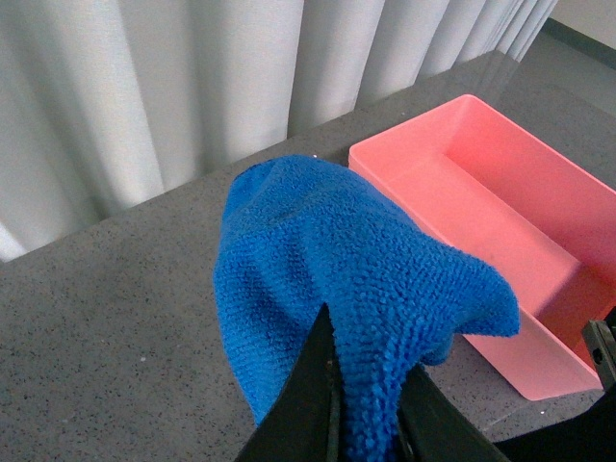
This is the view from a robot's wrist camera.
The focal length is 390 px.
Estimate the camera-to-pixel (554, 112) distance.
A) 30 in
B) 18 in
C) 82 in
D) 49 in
A
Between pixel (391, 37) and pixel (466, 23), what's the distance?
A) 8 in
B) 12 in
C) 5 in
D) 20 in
A
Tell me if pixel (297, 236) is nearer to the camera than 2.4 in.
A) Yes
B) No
B
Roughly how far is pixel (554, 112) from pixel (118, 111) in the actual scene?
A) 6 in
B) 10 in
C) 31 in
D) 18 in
C
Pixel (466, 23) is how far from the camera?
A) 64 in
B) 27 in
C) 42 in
B
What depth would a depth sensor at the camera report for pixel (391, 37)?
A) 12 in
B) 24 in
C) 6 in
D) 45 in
B
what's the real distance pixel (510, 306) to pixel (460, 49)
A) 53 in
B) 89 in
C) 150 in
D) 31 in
D
